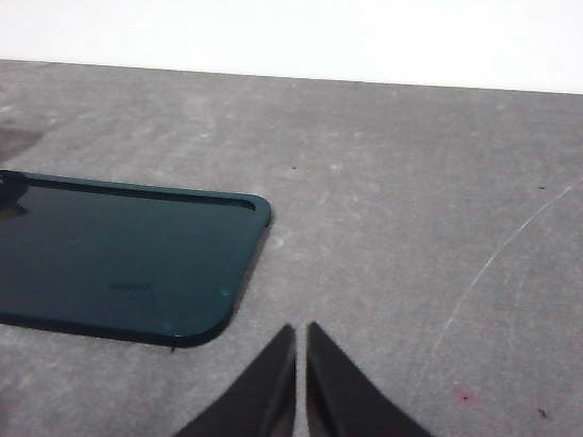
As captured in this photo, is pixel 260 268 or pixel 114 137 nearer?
pixel 260 268

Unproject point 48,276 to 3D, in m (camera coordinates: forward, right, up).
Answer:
(0.320, -0.159, -0.038)

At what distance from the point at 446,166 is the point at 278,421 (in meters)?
0.419

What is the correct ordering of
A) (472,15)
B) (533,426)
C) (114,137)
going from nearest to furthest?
(533,426) → (114,137) → (472,15)

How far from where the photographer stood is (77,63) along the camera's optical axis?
0.752 meters

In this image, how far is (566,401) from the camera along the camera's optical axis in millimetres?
243

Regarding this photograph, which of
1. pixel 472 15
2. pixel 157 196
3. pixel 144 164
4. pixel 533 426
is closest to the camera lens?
pixel 533 426

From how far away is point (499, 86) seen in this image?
0.662 m

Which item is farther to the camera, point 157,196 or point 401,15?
point 401,15

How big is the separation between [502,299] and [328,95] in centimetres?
40.9

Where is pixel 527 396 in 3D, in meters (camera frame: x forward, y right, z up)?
(0.245, 0.121, -0.091)

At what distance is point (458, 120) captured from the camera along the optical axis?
0.572 m

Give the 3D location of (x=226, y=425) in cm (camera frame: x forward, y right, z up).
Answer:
(7.7, -1.0, -3.3)

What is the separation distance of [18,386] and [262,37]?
0.560m

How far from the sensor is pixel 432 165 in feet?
1.545

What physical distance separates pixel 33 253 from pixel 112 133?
221 mm

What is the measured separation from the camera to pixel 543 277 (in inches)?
12.85

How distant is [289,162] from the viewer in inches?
18.63

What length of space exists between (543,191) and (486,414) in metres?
0.258

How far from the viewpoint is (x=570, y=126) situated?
0.555 metres

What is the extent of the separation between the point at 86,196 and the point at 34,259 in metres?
0.087

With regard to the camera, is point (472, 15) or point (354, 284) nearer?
point (354, 284)

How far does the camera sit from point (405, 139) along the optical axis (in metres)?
0.524
